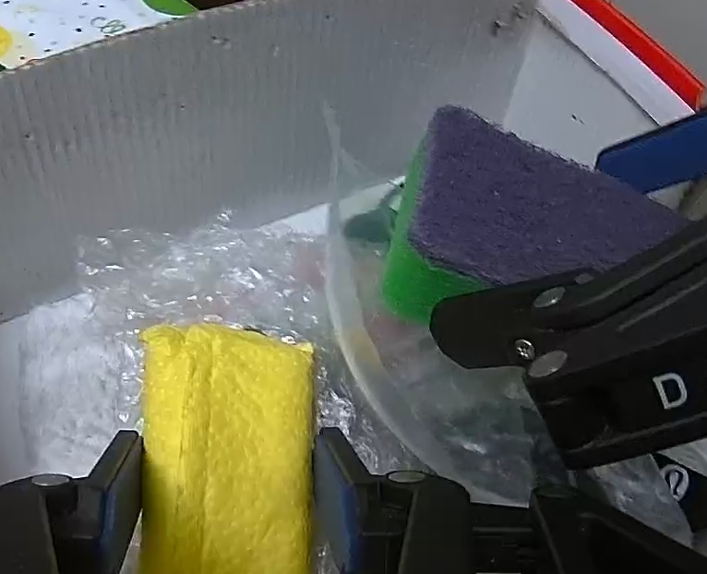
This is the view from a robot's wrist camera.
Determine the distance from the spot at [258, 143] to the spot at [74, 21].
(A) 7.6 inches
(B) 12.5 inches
(A)
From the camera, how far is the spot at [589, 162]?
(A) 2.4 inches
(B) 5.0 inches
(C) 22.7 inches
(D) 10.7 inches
(D)
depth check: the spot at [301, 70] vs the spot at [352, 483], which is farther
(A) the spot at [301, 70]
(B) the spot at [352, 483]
(A)
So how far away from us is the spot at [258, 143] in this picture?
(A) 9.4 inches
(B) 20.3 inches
(A)
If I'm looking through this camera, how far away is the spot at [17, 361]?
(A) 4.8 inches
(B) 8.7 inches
(B)
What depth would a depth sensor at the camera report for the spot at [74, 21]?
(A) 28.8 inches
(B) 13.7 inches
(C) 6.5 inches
(B)
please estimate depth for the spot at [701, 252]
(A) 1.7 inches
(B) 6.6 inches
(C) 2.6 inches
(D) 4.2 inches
(D)
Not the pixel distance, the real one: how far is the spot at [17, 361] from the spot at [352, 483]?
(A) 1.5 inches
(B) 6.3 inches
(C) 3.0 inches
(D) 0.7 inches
(B)
